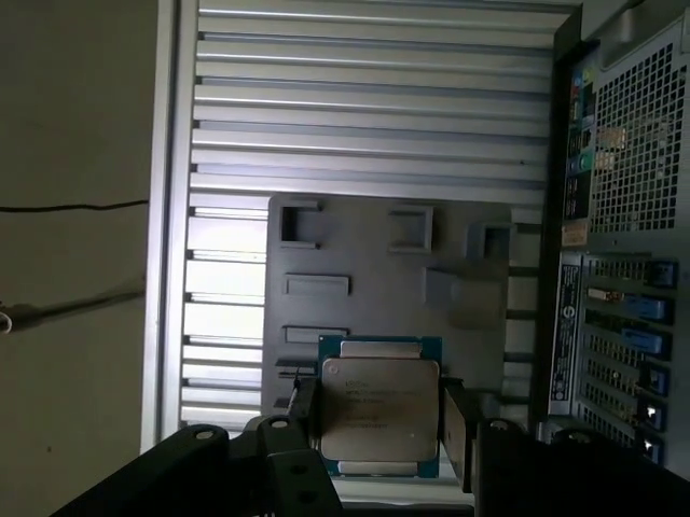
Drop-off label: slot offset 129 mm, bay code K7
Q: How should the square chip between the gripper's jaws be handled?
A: Gently, by its edges, without touching the contacts underneath.
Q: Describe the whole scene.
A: A black gripper holds a square processor chip over a dark grey plate with raised holders. The plate rests on a ribbed, silvery metal surface, with part of a computer case showing on the right. The light is dim overall, with a bright reflection on the metal.
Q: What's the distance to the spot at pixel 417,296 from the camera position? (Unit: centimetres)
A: 38.2 cm.
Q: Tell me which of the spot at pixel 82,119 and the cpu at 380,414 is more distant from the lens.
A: The spot at pixel 82,119.
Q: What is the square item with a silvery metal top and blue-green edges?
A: A computer processor chip.
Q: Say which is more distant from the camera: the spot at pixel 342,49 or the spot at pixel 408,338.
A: The spot at pixel 342,49.
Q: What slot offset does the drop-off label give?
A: 129 mm
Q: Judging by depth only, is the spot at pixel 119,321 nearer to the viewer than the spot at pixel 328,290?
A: Nope.
